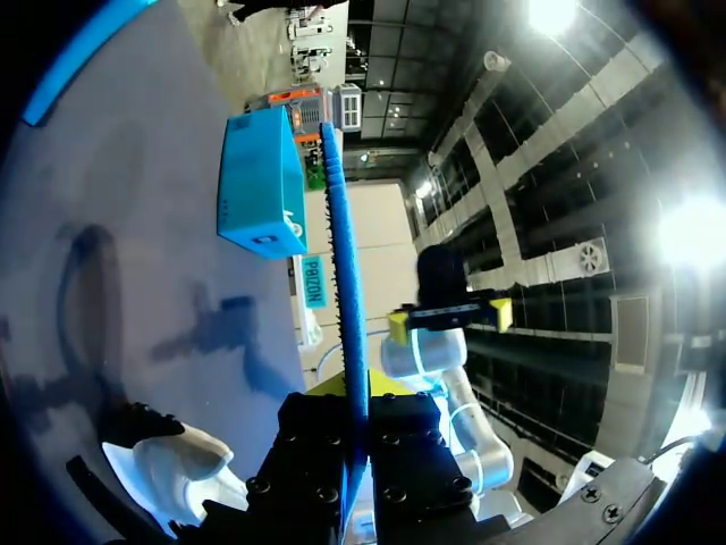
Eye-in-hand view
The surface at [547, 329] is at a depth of 383.8 cm.
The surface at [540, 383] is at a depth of 369.5 cm.
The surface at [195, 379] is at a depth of 25.9 cm.
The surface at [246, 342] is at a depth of 48.3 cm.
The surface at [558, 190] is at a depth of 330.7 cm.
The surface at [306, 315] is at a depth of 180.9 cm.
